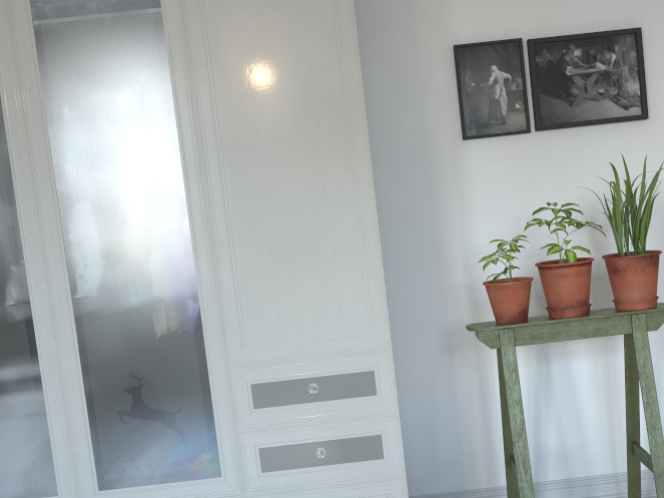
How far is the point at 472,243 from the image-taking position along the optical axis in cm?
327

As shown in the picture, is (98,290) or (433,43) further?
(98,290)

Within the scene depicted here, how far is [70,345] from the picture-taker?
2606 millimetres

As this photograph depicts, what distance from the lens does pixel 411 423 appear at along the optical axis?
3.31 m

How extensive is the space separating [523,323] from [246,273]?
88 centimetres

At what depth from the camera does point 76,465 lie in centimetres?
262

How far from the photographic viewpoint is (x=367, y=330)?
257 cm

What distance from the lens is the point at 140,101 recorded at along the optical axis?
17.6ft

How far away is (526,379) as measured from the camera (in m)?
3.28

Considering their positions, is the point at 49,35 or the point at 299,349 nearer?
the point at 299,349

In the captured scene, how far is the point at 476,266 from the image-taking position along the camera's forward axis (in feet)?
10.8

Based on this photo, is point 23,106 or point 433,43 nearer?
point 23,106

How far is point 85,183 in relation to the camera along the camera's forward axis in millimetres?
5179

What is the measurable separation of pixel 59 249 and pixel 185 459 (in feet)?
7.94

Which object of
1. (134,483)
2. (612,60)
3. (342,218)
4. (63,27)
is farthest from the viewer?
(63,27)

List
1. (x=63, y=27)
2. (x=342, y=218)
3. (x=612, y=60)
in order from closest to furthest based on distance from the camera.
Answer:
(x=342, y=218) < (x=612, y=60) < (x=63, y=27)

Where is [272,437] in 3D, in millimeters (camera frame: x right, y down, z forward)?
(-171, 549, 2587)

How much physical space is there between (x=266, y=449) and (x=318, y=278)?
53 cm

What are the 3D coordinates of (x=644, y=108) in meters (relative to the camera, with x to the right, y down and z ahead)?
(1.14, -0.51, 3.19)

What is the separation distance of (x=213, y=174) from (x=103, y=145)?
2942 millimetres

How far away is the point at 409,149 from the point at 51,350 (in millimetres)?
1433

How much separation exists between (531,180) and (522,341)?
74cm

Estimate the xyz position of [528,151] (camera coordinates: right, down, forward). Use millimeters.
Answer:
(725, -359, 3251)
